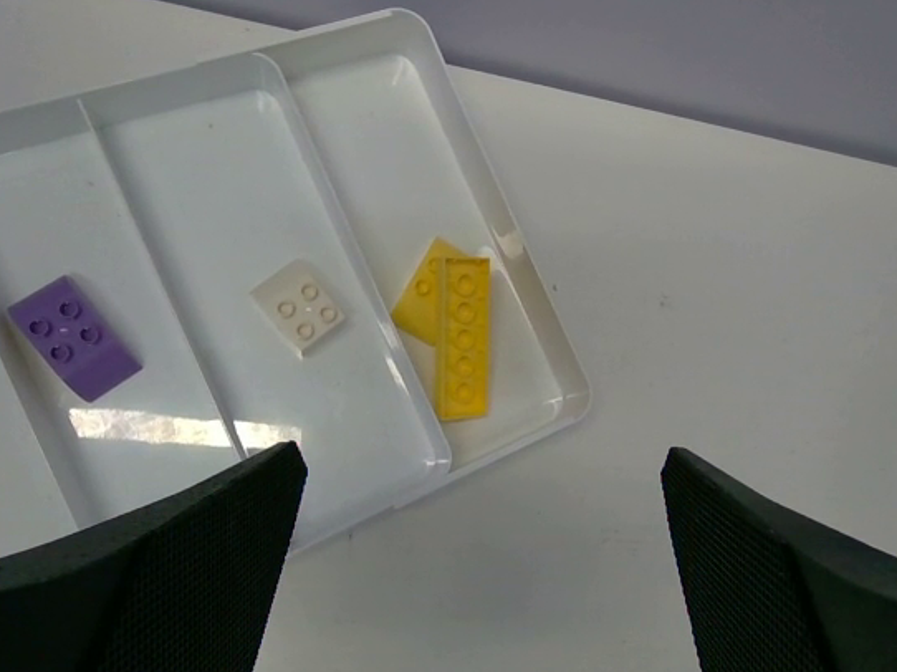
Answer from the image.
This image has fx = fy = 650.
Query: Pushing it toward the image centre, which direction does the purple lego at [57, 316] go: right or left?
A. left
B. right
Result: B
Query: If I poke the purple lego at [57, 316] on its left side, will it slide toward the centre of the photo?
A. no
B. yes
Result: B
